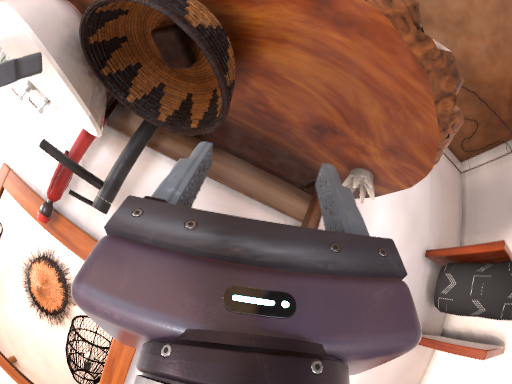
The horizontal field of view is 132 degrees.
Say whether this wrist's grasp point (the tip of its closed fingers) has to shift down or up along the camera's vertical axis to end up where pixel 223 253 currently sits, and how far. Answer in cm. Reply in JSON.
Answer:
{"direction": "down", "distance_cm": 3.9}

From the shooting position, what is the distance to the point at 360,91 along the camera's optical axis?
28.9cm

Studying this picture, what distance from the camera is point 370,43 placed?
21.1 centimetres

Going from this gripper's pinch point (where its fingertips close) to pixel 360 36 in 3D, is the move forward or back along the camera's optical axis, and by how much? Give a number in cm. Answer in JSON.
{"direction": "forward", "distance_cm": 4.7}

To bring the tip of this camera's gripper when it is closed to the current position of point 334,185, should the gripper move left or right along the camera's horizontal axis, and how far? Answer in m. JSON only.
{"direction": "right", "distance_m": 0.042}

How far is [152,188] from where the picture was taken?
60.7cm

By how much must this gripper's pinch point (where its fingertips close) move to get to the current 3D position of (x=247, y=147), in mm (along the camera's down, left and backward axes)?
(-100, 31, -434)

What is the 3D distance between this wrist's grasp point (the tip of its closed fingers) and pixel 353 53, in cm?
21.9

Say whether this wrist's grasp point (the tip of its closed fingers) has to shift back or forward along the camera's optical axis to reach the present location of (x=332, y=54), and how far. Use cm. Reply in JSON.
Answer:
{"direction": "forward", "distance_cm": 9.2}

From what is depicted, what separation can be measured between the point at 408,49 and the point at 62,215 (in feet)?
2.850

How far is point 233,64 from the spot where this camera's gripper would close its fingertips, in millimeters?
186

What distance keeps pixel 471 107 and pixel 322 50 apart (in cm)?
121.3

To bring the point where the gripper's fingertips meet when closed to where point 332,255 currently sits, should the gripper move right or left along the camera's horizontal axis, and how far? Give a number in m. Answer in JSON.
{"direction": "right", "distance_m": 0.018}

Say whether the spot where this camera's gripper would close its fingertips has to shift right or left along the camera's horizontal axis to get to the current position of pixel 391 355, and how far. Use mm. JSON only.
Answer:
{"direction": "right", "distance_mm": 33}

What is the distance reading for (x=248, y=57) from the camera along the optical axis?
0.317m

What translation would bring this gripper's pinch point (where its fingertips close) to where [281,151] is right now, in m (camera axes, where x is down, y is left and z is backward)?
(-0.080, -0.056, -0.383)

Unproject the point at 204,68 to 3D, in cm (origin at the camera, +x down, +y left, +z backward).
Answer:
(-23.1, 9.6, -36.3)

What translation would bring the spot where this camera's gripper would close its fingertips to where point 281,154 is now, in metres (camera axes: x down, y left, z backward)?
(-0.075, -0.058, -0.396)

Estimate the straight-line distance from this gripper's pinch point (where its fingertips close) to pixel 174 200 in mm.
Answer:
82

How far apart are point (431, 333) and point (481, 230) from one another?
0.639 meters
